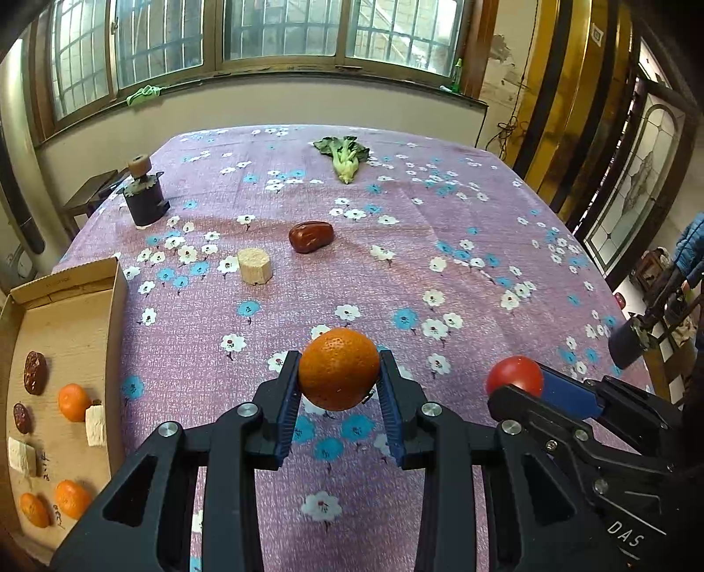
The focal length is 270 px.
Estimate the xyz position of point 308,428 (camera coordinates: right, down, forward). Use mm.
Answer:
(-21, 99, 172)

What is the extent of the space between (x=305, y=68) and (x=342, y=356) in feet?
4.506

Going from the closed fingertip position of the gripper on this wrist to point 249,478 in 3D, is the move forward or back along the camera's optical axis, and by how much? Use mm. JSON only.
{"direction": "back", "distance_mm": 75}

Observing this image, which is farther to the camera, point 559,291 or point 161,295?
point 559,291

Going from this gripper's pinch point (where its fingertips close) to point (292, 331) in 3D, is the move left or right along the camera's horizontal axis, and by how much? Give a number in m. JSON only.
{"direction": "left", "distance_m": 0.038}

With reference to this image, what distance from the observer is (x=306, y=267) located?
0.888 feet

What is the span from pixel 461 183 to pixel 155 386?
1.826 feet

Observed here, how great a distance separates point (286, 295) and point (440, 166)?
0.448 meters

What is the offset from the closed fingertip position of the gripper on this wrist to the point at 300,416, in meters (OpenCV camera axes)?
(-0.027, 0.057, 0.047)

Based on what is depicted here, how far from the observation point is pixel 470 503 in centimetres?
4.0

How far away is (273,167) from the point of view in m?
0.423

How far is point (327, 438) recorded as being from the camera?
0.169 metres

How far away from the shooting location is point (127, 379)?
0.172 metres

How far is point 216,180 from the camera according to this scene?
388 mm

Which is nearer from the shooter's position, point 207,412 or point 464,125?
point 207,412

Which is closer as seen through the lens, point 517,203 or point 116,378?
point 116,378

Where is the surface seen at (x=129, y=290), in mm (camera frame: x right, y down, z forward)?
(-229, 2, 232)

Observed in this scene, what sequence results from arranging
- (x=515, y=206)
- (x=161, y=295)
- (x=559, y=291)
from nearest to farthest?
(x=161, y=295)
(x=559, y=291)
(x=515, y=206)

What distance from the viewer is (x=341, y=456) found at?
0.161 m

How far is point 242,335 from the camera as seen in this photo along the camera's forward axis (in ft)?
0.713

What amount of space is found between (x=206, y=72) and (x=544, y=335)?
1.575 metres

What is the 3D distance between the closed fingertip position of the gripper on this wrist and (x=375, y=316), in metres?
0.117

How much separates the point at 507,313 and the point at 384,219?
0.192m

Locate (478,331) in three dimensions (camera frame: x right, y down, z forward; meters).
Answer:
(0.135, 0.042, 0.236)

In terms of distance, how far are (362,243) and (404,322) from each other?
9.7 cm

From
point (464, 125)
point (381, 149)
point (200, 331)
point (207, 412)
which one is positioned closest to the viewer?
point (207, 412)

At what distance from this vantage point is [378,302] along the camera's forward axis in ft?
0.827
